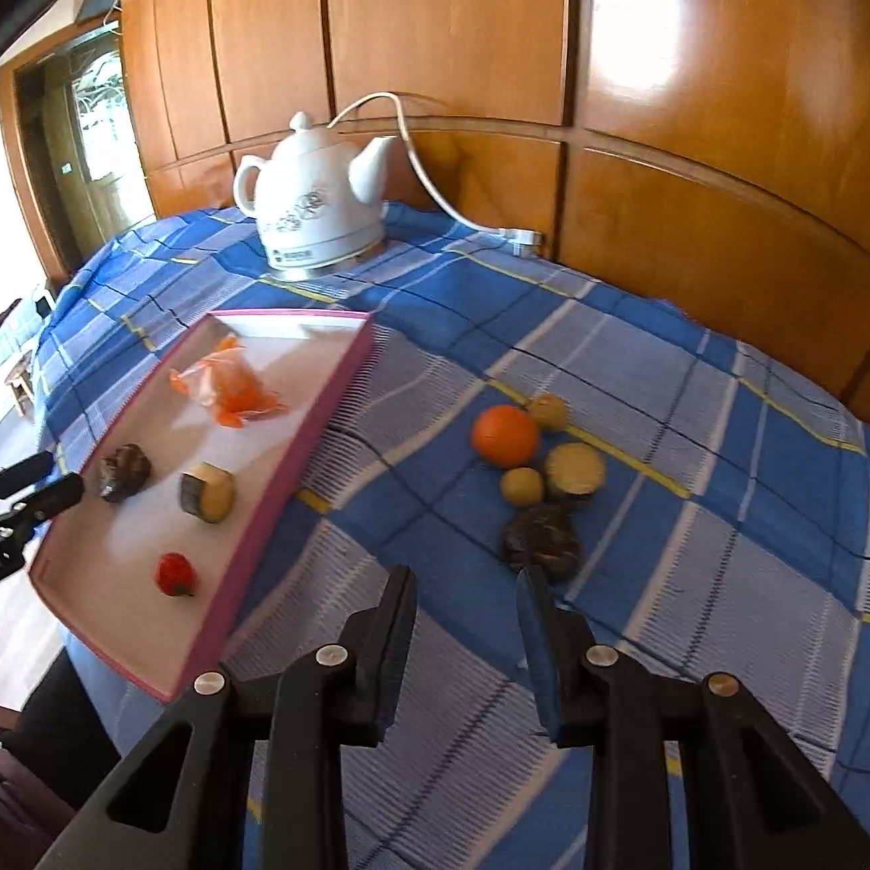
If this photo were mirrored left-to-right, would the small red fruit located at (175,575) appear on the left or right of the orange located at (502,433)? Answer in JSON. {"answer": "right"}
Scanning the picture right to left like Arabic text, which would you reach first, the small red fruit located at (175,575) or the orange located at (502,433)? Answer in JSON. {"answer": "the orange"}
